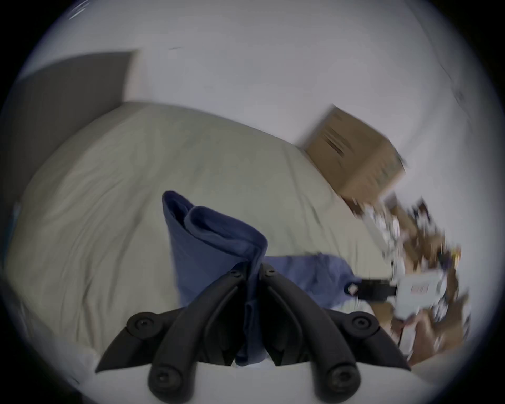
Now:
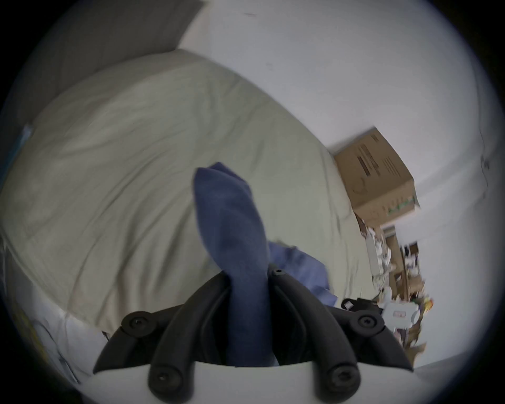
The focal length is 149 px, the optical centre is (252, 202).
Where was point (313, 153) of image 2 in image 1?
[273, 154]
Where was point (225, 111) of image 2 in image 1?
[163, 146]
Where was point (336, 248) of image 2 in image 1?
[319, 242]
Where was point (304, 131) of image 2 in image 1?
[261, 136]
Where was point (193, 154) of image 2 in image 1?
[130, 195]
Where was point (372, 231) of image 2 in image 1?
[369, 208]
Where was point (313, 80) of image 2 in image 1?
[252, 83]
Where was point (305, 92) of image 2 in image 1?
[249, 98]
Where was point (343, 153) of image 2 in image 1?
[313, 143]
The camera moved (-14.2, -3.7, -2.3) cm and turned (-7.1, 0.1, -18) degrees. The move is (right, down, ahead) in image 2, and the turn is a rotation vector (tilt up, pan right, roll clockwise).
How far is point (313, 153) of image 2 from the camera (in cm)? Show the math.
Match in image 1: (273, 154)
Lens distortion: too large to triangulate
Depth by eye: about 79.1 cm
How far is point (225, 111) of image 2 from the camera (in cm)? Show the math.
Match in image 1: (163, 146)
Lens distortion: too large to triangulate
Depth by eye: about 43.6 cm
